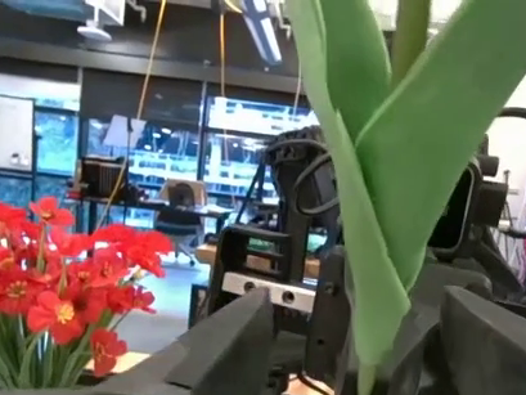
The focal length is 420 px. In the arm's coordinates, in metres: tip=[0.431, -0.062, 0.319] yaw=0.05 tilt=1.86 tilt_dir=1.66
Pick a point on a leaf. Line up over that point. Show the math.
Leaf: at (358, 68)
Where the gripper would land: (350, 348)
Error right in the picture ≈ -0.009 m
Error up in the picture ≈ -0.013 m, ignoring height (the point only appears above the landing spot because of the viewpoint)
Picture right, in the arm's axes = (cos(yaw), sin(yaw)) = (cos(0.05), sin(0.05)) = (0.999, 0.050)
Picture up, in the arm's axes = (-sin(yaw), cos(yaw)) = (-0.050, 0.999)
Move = error right * picture right + error up * picture up = -0.009 * (0.999, 0.050) + (-0.013) * (-0.050, 0.999) = (-0.008, -0.013) m
Target = tip + move = (0.431, -0.062) + (-0.008, -0.013) = (0.423, -0.075) m
Distance to move = sqrt((-0.008)^2 + (-0.013)^2) = 0.015 m
Lined up already (within 0.02 m)? 0.015 < 0.02, so yes
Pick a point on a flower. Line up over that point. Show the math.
Flower: at (109, 346)
Where the gripper would land: (350, 348)
Error right in the picture ≈ -0.151 m
Error up in the picture ≈ 0.188 m
Picture right, in the arm's axes = (cos(yaw), sin(yaw)) = (cos(0.05), sin(0.05)) = (0.999, 0.050)
Picture up, in the arm's axes = (-sin(yaw), cos(yaw)) = (-0.050, 0.999)
Move = error right * picture right + error up * picture up = -0.151 * (0.999, 0.050) + 0.188 * (-0.050, 0.999) = (-0.160, 0.180) m
Target = tip + move = (0.431, -0.062) + (-0.160, 0.180) = (0.271, 0.118) m
Distance to move = sqrt((-0.160)^2 + 0.180^2) = 0.241 m
Lined up already (within 0.02 m)? 0.241 >= 0.02, so no
